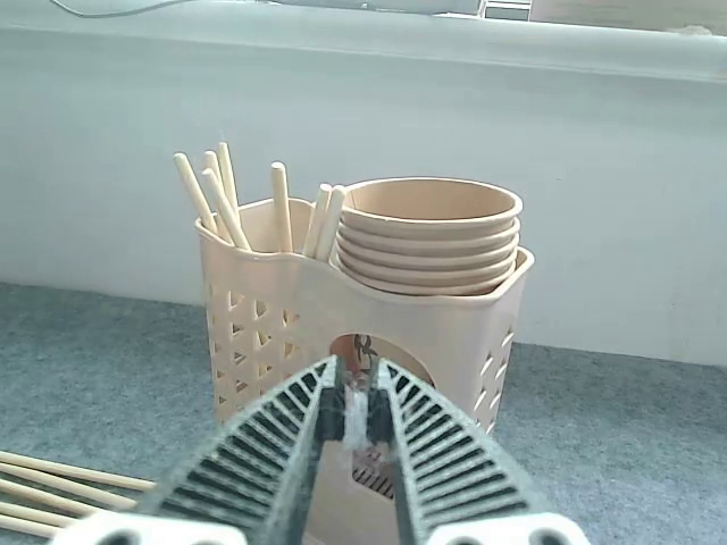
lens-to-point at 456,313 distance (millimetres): 181
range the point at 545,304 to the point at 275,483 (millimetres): 420
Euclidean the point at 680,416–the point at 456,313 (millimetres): 311
